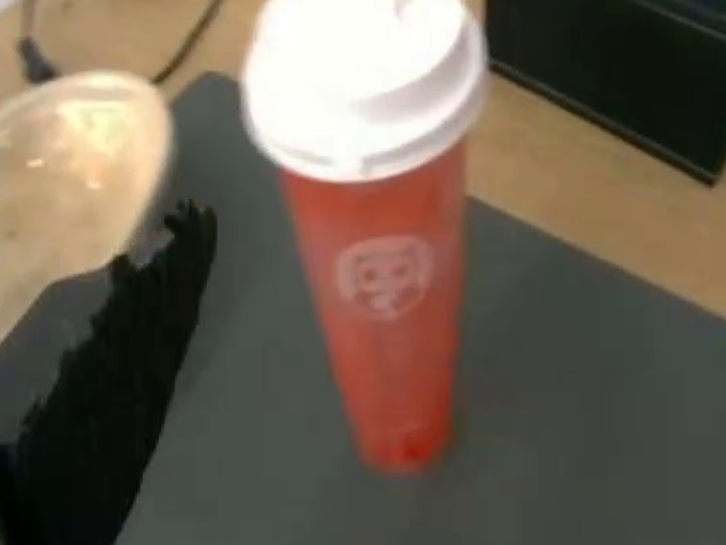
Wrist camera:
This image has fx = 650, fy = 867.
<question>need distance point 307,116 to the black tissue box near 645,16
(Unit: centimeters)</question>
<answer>approximately 29.5 centimeters</answer>
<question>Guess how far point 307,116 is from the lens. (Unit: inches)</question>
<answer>approximately 8.5 inches</answer>
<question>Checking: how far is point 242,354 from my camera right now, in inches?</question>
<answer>approximately 15.6 inches</answer>
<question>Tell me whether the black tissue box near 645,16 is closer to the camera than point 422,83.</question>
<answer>no</answer>
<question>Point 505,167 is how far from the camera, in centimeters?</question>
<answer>approximately 46.2 centimeters</answer>
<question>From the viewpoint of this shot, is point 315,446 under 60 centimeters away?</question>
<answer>yes</answer>
